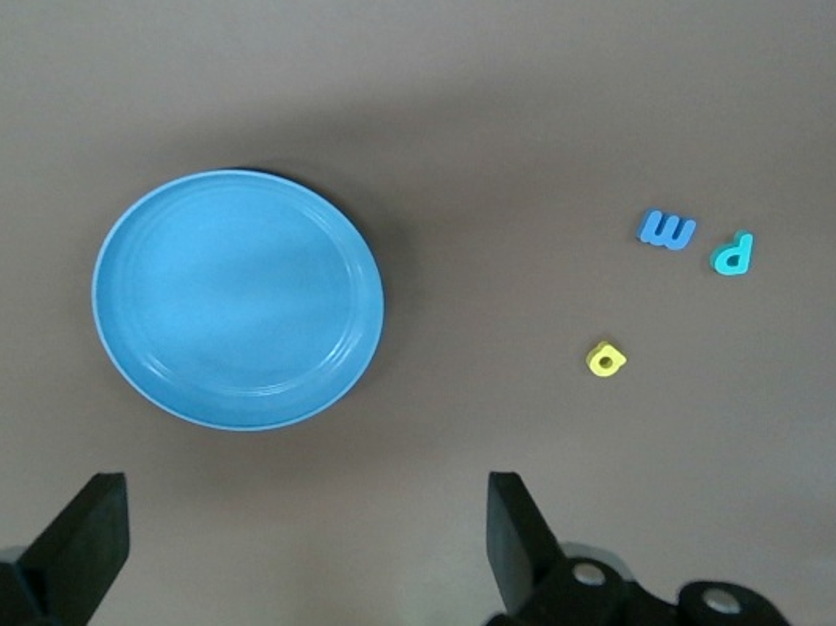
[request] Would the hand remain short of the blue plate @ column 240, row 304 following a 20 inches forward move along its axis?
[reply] No.
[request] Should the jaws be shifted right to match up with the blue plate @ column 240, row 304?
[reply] No.
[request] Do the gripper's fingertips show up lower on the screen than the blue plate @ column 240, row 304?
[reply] Yes.
